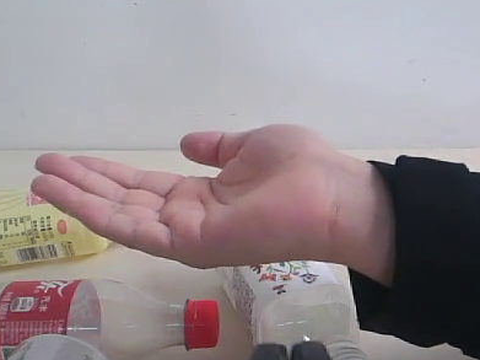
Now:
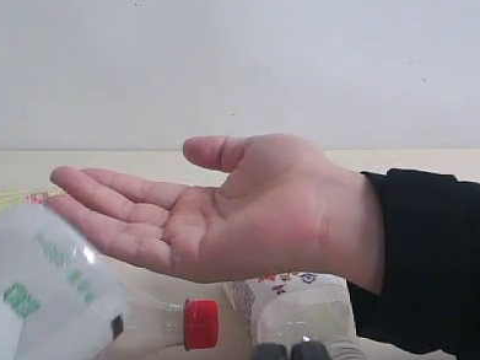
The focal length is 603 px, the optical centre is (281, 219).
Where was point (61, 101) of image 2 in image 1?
[61, 100]
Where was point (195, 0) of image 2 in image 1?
out of view
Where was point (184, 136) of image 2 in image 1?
[181, 135]
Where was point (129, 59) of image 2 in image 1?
[128, 58]
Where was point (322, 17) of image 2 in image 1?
[322, 16]
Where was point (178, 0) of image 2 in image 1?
out of view
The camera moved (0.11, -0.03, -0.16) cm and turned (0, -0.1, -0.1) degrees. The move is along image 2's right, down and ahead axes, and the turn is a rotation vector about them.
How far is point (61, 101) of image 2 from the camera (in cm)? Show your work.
Same point in image 1: (61, 100)
Lens distortion: small
Corrected for the turn = (61, 100) rotated by (0, 0.1, 0.1) degrees = (62, 100)
Shift in x = 62 - 61 = 1 px, too small to triangulate
Depth by eye ≈ 67.6 cm
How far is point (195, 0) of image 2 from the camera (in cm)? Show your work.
Same point in image 1: out of view, so can't triangulate
Depth by eye ≈ 60.3 cm
